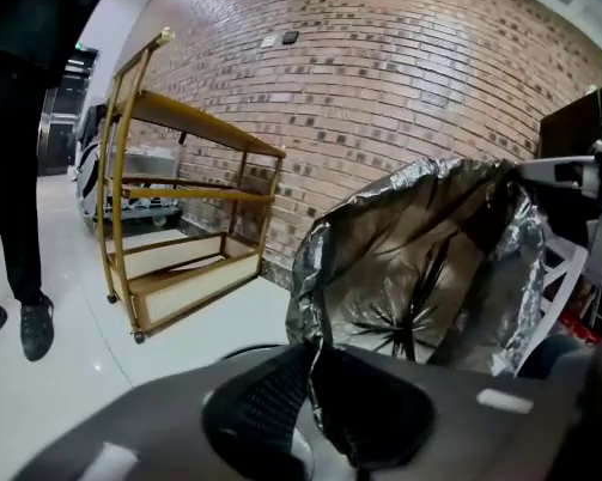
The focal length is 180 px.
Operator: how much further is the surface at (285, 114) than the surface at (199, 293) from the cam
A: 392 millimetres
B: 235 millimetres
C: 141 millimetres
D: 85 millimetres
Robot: B
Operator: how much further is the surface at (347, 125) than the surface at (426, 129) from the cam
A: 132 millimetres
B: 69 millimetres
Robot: A
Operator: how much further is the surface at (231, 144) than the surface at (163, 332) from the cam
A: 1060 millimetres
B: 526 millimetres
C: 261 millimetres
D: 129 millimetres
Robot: C
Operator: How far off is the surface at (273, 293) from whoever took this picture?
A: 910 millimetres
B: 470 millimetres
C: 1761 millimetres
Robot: A
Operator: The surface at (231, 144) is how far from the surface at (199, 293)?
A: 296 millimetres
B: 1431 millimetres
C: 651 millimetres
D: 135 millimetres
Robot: C
